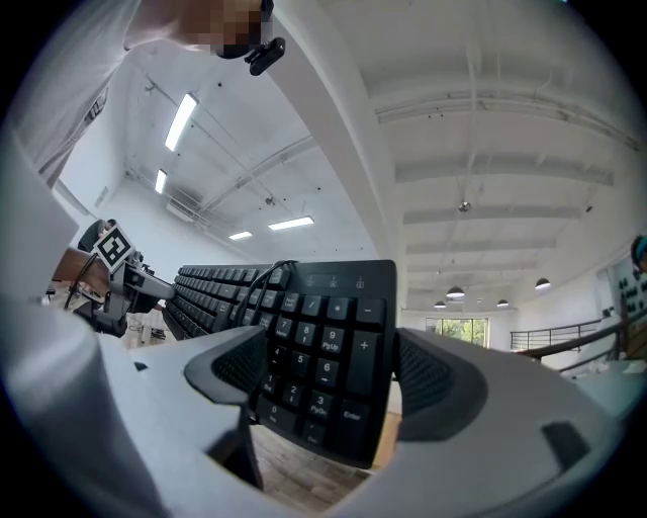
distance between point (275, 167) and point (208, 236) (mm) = 3792
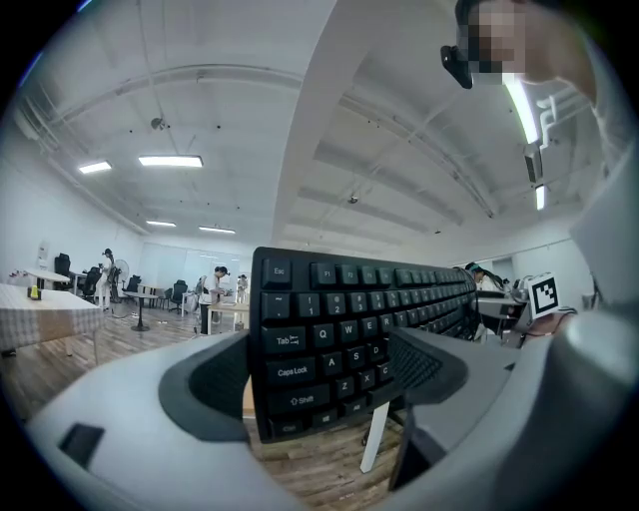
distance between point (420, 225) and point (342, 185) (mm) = 3737
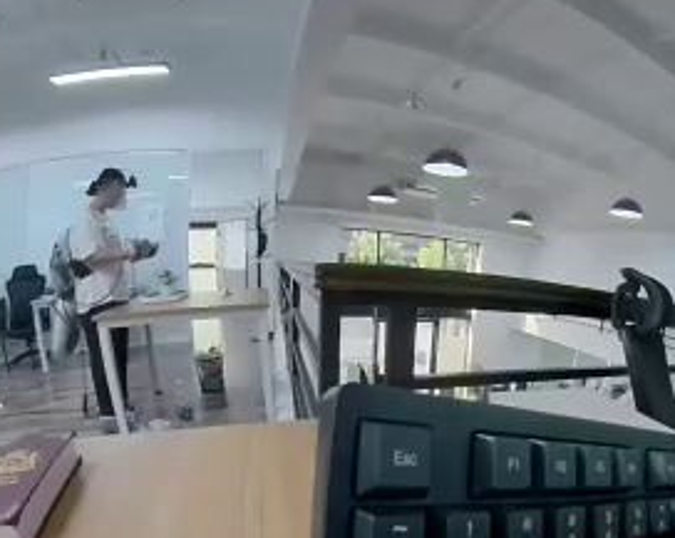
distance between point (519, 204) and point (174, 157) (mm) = 6500
